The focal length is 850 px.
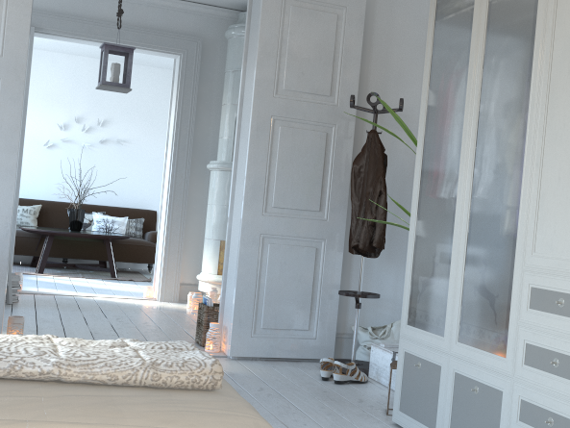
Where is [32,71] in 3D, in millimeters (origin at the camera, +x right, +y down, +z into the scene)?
(-3313, -1874, 11619)

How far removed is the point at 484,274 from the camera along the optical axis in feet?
17.8

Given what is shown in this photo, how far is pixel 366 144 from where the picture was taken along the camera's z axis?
5.04 meters

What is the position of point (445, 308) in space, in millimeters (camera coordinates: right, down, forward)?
(1116, 656, 5851)

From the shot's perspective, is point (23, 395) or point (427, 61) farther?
point (427, 61)

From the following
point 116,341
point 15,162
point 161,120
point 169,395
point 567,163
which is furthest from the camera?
point 161,120

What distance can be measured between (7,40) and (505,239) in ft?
10.2

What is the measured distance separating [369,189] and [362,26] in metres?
1.10

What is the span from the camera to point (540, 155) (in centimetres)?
283

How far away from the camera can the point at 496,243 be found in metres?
5.36

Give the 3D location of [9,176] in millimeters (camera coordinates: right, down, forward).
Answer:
(-1491, -203, 4796)

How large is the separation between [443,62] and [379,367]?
2.67 meters

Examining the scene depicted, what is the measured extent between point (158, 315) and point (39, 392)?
5.64 m

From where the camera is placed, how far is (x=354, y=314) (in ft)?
17.9

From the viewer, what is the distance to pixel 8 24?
15.6 feet

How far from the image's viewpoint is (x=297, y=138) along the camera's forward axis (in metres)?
5.25

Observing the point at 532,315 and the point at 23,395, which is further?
the point at 532,315

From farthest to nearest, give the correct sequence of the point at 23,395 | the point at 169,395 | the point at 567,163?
the point at 567,163
the point at 169,395
the point at 23,395

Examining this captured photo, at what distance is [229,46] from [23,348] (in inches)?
263

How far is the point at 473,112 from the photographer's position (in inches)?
131

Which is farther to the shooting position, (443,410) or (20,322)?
(20,322)

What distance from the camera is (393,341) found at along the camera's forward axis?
17.2 feet

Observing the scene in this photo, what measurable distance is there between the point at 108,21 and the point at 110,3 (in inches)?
6.6
